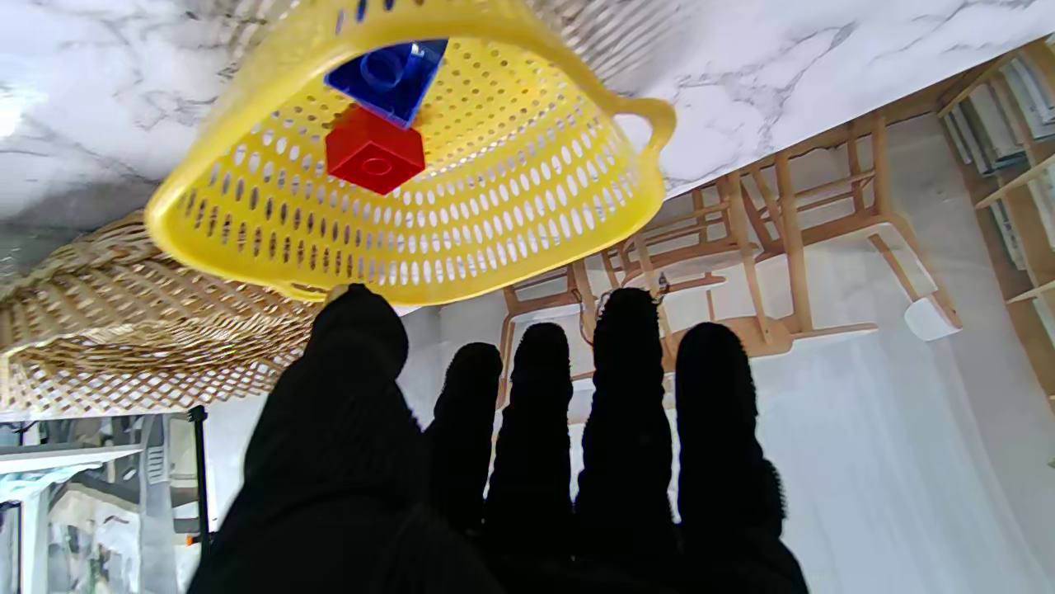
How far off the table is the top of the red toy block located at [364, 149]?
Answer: 2.5 cm
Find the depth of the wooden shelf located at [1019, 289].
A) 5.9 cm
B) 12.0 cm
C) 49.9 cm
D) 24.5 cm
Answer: C
